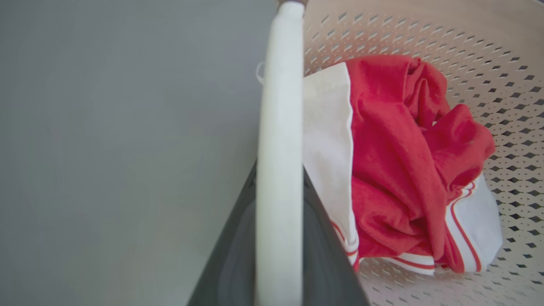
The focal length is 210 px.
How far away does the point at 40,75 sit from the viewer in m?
0.187
